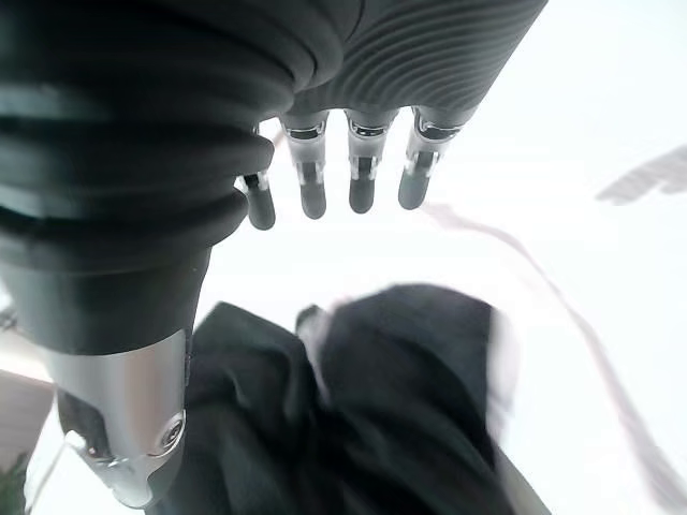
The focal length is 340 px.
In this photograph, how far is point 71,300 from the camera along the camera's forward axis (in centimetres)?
5.3

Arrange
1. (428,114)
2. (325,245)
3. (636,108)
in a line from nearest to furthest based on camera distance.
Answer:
(428,114)
(636,108)
(325,245)

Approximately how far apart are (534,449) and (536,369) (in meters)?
0.045

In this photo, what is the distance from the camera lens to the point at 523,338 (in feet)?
0.718

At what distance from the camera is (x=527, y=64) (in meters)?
0.303

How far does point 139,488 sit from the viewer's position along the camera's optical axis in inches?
3.25

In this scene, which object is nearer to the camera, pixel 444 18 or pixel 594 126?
pixel 444 18

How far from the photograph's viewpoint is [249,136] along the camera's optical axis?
63mm

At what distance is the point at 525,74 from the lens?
301 millimetres

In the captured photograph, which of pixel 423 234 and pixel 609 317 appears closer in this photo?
pixel 609 317

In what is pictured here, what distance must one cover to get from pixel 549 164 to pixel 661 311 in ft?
0.404

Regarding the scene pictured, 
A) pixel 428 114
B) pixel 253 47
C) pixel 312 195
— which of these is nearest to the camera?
pixel 253 47

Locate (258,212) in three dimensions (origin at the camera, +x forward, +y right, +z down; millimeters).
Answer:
(153, -32, -28)

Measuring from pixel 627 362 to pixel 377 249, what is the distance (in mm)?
200

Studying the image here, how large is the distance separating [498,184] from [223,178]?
26.9 centimetres

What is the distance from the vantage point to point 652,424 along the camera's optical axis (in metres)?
0.176

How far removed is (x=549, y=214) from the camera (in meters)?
0.238

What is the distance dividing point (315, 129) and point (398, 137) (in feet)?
0.925

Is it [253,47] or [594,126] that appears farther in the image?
[594,126]

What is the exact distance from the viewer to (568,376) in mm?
199

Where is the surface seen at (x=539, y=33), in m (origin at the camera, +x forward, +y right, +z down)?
(0.311, 0.193, -0.220)

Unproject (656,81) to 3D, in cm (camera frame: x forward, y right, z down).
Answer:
(22.6, 22.1, -13.0)

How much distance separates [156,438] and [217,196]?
0.056 m
